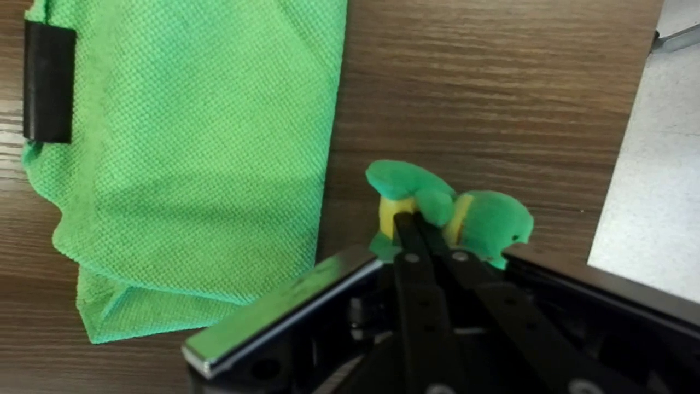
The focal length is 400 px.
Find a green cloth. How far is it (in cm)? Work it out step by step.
Location: (183, 181)
Endpoints: (26, 171), (325, 171)
Apparent size = 325 - 26 = 299 px
Physical size: about 13.6 cm
Depth = focal length * physical size / apparent size = 400 * 13.6 / 299 = 18.2 cm
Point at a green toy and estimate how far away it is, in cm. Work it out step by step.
Location: (484, 220)
Endpoints: (379, 210), (533, 220)
Apparent size = sqrt((533 - 379)^2 + (220 - 210)^2) = 154 px
Physical size: about 5.9 cm
Depth = focal length * physical size / apparent size = 400 * 5.9 / 154 = 15.3 cm
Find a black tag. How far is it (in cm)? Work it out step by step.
Location: (50, 40)
Endpoints: (45, 141), (51, 26)
Apparent size = sqrt((51 - 45)^2 + (141 - 26)^2) = 115 px
Physical size: about 4.8 cm
Depth = focal length * physical size / apparent size = 400 * 4.8 / 115 = 16.7 cm
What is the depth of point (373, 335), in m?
0.12
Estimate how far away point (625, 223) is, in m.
0.98
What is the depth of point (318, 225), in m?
0.18
